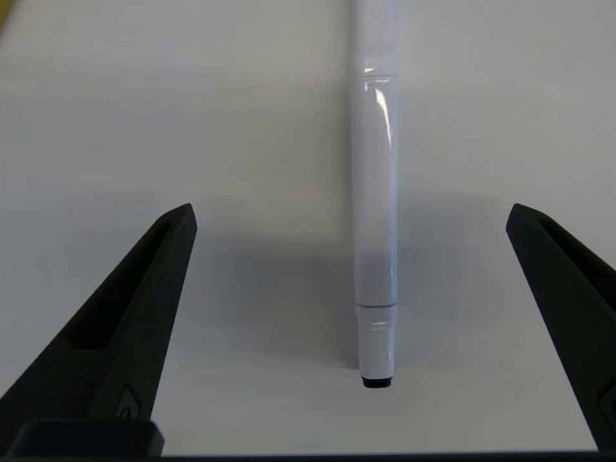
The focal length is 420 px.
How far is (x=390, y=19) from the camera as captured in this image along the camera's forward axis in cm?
14.3

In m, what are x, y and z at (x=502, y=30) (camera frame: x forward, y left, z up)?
(0.142, -0.068, 0.070)

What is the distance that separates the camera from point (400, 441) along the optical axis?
183 millimetres

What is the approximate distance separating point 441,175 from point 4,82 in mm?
167

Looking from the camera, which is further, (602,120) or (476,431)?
(476,431)

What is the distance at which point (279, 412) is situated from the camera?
0.604 ft

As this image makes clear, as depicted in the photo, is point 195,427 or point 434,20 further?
point 195,427

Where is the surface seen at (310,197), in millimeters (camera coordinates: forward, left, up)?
(161, -1, 13)

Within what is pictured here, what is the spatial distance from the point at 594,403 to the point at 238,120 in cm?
13.6

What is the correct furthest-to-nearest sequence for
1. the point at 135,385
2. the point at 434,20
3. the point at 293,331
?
the point at 293,331 > the point at 434,20 > the point at 135,385

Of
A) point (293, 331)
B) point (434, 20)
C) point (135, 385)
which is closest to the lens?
point (135, 385)

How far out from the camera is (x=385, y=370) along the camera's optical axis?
0.161 metres

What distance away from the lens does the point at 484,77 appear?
0.480 feet

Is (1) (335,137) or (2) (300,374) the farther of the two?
(2) (300,374)

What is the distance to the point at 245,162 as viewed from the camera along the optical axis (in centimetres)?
15.9

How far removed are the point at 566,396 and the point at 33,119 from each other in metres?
0.246

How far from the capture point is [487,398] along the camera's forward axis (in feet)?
0.576

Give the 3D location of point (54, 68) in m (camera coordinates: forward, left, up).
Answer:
(0.156, 0.093, 0.060)

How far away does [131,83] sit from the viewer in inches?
6.11

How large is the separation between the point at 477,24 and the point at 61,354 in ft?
0.508

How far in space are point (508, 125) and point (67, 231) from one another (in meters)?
0.177

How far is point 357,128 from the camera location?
14.8cm

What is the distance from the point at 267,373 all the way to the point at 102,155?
0.111m
